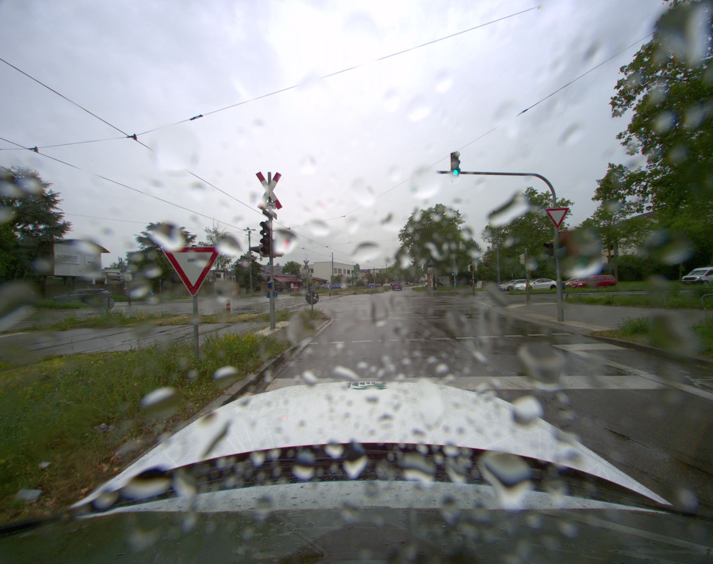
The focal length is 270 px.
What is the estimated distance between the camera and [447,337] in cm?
712

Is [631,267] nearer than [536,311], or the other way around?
[536,311]

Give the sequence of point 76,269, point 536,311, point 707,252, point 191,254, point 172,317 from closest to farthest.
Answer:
point 191,254
point 536,311
point 172,317
point 76,269
point 707,252

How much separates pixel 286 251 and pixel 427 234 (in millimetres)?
43461

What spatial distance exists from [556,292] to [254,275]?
47.0 m

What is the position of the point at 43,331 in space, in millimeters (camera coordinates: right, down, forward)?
(-11530, 1814, 9659)

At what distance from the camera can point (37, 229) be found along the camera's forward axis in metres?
35.7

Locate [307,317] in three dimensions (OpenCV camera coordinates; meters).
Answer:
(-2.26, 1.51, 11.12)

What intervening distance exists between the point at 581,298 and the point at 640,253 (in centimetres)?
6266

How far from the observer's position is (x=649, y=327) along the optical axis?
22.3ft

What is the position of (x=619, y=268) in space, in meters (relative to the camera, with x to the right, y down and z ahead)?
(42.68, -1.90, 44.14)

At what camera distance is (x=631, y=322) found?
6.64m

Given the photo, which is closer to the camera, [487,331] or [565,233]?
[487,331]

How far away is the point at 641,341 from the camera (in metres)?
5.87

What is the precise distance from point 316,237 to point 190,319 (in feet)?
21.4

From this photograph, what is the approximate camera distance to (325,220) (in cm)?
948

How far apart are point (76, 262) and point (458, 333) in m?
59.5

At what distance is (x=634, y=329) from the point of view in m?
6.62

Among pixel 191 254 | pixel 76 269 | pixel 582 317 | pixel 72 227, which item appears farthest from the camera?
pixel 76 269

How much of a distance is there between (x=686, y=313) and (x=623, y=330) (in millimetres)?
4795

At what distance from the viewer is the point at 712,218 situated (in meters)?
39.5

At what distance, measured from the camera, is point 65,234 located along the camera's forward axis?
39.2 m

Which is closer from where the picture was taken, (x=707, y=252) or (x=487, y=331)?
(x=487, y=331)
